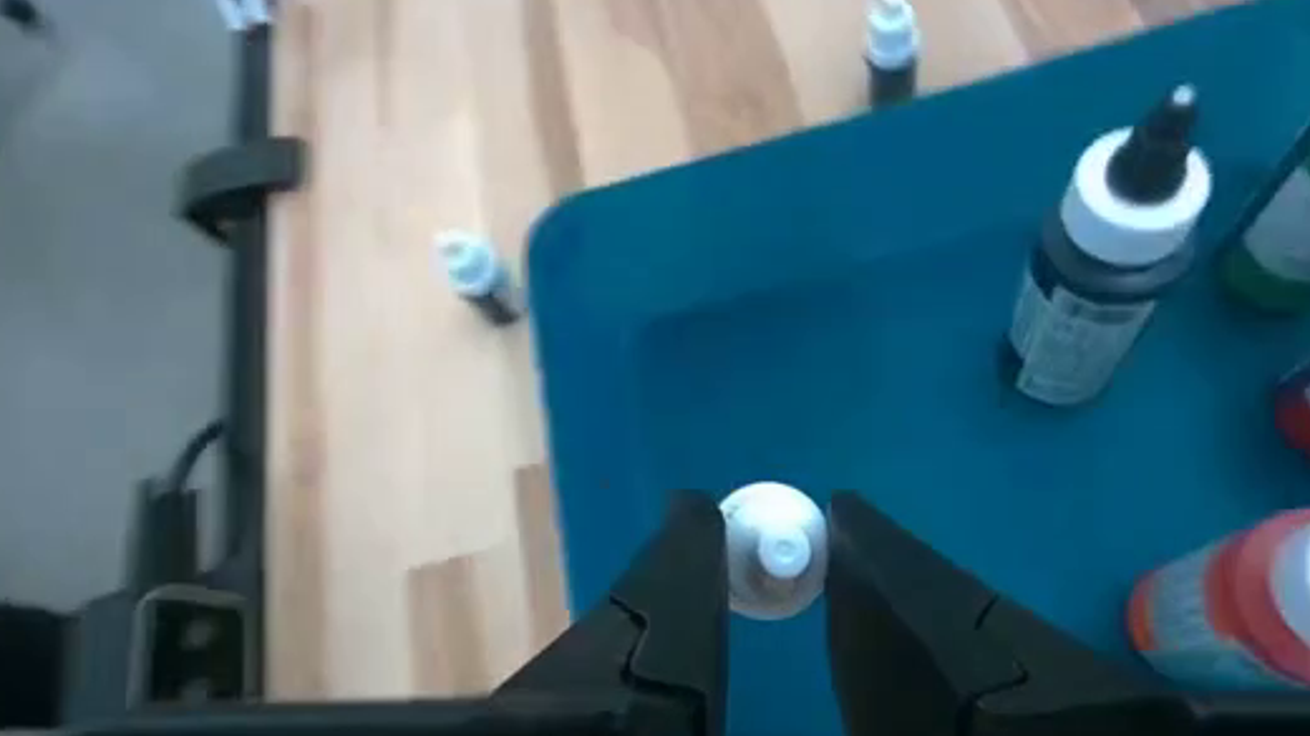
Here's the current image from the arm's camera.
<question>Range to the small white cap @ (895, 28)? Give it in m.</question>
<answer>Around 0.281 m</answer>
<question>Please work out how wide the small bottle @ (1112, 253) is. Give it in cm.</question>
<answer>Around 3.0 cm</answer>
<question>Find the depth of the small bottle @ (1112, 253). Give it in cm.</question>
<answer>Around 18.2 cm</answer>
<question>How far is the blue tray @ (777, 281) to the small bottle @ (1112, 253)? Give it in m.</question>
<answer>Around 0.125 m</answer>
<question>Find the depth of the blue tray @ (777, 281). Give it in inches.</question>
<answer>Around 11.4 in</answer>
